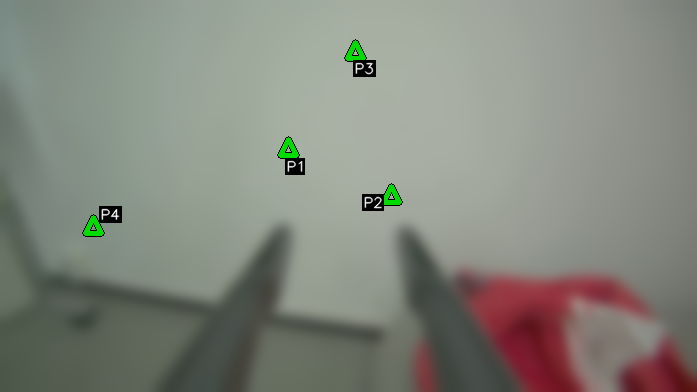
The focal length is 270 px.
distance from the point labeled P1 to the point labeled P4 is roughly 71 cm
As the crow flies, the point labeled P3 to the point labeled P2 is 31 cm.
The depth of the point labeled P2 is 63 cm.
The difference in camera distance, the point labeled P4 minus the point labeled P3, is 28 cm.
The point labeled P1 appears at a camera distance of 62 cm.
